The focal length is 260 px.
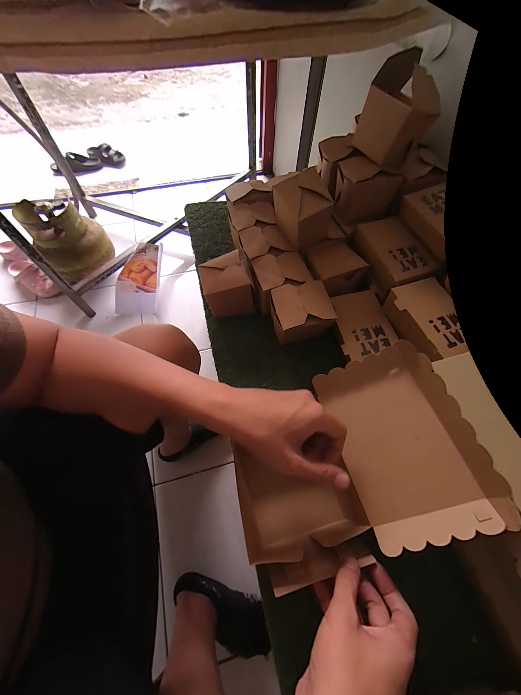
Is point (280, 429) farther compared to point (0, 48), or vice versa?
point (0, 48)

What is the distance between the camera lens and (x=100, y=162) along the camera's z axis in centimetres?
177.2

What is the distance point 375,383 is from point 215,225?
52.6 cm

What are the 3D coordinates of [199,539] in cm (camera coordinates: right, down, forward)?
(-16.3, 51.0, 68.0)

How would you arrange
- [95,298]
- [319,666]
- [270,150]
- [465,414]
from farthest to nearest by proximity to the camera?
[270,150] > [95,298] > [465,414] > [319,666]

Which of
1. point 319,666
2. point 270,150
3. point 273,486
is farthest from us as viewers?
point 270,150

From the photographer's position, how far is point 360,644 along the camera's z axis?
0.21 m

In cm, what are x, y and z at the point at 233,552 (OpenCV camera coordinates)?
(-6.9, 53.0, 66.2)

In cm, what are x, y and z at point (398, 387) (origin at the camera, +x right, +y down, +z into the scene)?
(17.7, 5.1, 32.8)

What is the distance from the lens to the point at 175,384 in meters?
0.28

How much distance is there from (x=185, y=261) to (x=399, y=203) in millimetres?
994

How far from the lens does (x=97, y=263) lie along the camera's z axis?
100.3 centimetres

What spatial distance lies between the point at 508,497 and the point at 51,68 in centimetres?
84.6

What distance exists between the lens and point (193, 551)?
66.3 centimetres

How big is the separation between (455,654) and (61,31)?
1.00 metres

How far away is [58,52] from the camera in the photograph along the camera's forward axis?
403 millimetres

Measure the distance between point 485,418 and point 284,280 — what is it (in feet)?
1.08

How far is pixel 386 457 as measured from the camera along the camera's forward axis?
1.030ft

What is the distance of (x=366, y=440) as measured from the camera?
0.33 meters

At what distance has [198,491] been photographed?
747 millimetres

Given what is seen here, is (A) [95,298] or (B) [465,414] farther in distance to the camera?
(A) [95,298]

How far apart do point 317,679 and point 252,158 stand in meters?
1.58
